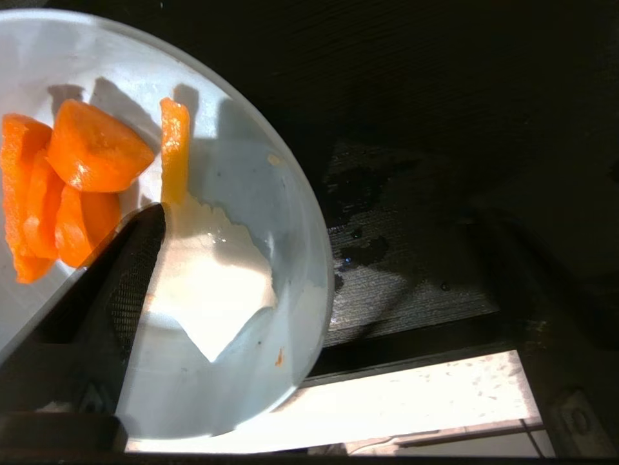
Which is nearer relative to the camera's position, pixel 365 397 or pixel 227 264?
pixel 227 264

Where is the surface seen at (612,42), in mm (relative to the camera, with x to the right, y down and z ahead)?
(82, -51, 117)

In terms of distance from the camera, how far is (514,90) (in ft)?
0.405

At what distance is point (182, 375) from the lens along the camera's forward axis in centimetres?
14.6

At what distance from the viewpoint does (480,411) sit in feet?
0.607

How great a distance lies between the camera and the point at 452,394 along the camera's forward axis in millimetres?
182

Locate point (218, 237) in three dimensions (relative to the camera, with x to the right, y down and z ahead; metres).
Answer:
(-0.031, 0.002, 0.142)

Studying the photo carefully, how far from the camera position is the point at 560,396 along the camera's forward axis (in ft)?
0.262

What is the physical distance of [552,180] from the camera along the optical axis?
134 millimetres

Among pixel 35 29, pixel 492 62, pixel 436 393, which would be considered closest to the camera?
pixel 35 29

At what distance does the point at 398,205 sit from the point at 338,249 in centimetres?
2.6

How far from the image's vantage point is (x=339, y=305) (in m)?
0.160

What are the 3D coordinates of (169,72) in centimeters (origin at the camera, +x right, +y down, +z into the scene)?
(-4.0, -4.5, 11.6)

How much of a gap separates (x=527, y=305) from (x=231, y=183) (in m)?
0.089

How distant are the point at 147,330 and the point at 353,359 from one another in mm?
80

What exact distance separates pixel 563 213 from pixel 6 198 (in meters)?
0.168

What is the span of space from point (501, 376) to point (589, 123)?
104 millimetres

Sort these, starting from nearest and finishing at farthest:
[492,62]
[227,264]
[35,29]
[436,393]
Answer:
[35,29]
[492,62]
[227,264]
[436,393]

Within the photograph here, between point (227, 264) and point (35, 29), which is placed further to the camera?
point (227, 264)

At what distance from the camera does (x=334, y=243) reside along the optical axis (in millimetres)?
148

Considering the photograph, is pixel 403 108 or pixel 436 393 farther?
pixel 436 393

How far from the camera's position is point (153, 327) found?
6.19 inches
